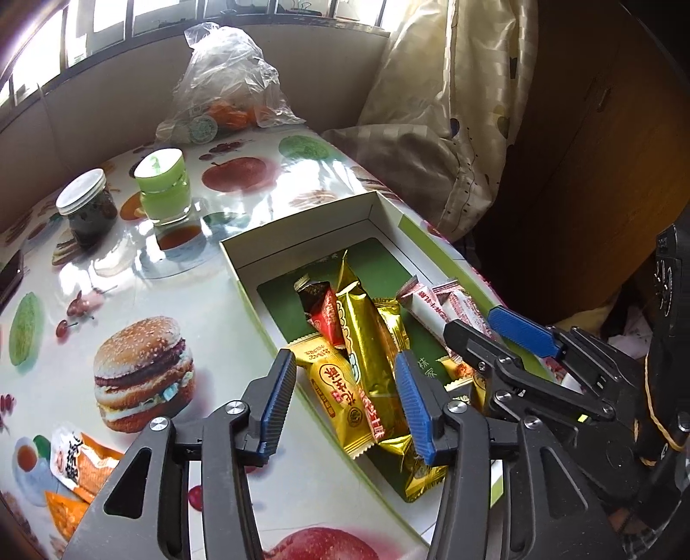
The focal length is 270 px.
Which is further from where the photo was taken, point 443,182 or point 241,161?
point 443,182

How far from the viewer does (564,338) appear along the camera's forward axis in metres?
0.123

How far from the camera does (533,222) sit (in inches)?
26.45

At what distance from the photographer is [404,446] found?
114 millimetres

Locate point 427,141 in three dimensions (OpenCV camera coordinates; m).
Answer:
(0.179, -0.316, 0.482)

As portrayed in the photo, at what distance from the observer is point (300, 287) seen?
171mm

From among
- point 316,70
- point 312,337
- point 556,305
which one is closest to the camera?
point 312,337

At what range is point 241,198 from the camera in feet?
0.836

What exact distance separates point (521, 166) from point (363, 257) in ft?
2.276

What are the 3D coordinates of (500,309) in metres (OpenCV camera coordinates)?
(0.109, 0.014, 0.161)

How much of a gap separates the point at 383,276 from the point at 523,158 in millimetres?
699

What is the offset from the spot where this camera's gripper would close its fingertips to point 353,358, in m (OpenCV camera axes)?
(0.006, 0.003, 0.012)

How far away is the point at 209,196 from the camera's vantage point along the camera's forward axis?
251 millimetres

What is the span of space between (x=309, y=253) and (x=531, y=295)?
2.807 ft

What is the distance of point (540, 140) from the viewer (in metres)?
0.496

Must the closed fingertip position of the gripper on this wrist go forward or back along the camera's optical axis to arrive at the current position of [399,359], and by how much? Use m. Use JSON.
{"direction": "back", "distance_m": 0.019}

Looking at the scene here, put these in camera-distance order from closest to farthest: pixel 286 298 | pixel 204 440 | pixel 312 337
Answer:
pixel 204 440, pixel 312 337, pixel 286 298

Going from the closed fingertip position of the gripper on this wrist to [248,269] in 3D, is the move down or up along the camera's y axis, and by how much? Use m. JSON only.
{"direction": "up", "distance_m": 0.050}

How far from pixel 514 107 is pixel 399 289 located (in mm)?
529

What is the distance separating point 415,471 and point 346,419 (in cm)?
5.3

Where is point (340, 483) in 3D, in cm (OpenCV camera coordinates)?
(-0.2, 11.6, 12.8)

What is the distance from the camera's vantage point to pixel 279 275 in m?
0.202

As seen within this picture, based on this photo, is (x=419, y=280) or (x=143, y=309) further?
(x=419, y=280)

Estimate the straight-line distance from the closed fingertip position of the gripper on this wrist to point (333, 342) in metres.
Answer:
0.027

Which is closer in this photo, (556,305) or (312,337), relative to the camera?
(312,337)

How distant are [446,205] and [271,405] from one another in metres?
0.552

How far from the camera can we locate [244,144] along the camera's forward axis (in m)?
0.328
